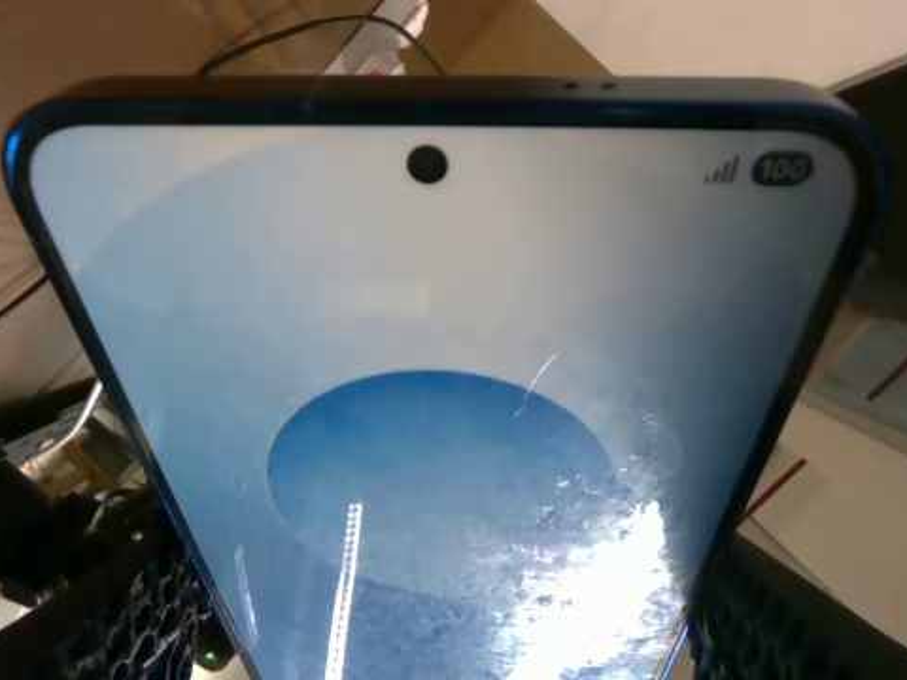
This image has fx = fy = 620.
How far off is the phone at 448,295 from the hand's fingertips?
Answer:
53 mm, roughly.
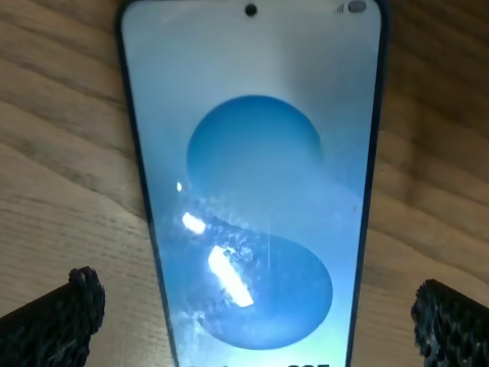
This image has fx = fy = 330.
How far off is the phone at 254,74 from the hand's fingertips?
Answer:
64 mm, roughly.
